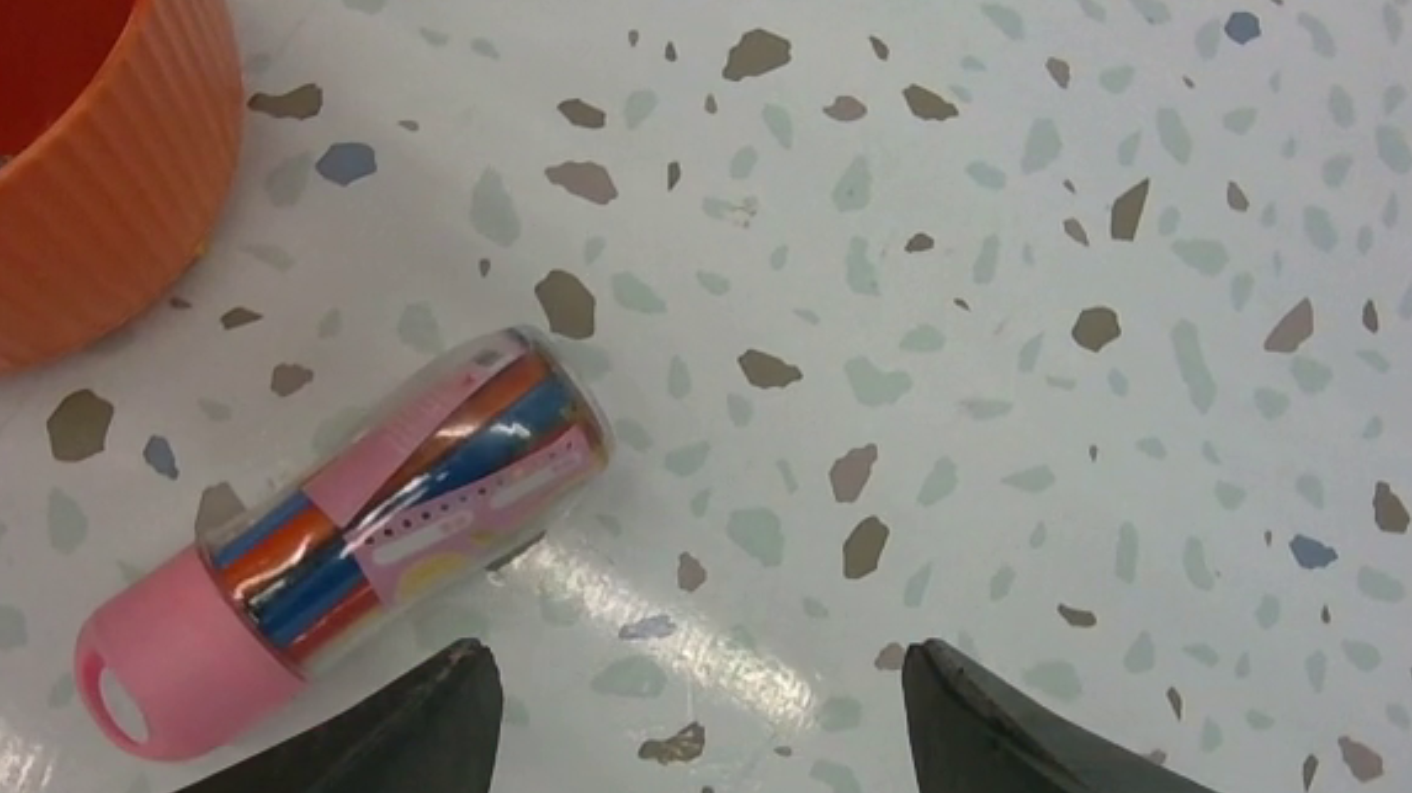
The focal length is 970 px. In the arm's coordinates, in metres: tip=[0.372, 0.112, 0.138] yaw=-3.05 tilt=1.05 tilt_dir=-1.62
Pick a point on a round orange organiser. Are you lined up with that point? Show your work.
Round orange organiser: at (114, 55)
Where the gripper would land if lowered straight down: (594, 676)
Gap right in the image ≈ -0.098 m
Gap up in the image ≈ 0.103 m
Image right, in the arm's axes = (cos(yaw), sin(yaw)) = (cos(-3.05), sin(-3.05)) = (-0.996, -0.091)
Image up, in the arm's axes = (-sin(yaw), cos(yaw)) = (0.091, -0.996)
Move = gap right × image right + gap up × image up = -0.098 × (-0.996, -0.091) + 0.103 × (0.091, -0.996) = (0.107, -0.094) m
Goal = tip + move = (0.372, 0.112) + (0.107, -0.094) = (0.479, 0.018) m
Distance to move = √(0.107² + (-0.094)²) = 0.142 m
Lined up (within 0.02 m)? 0.142 ≥ 0.02, so no
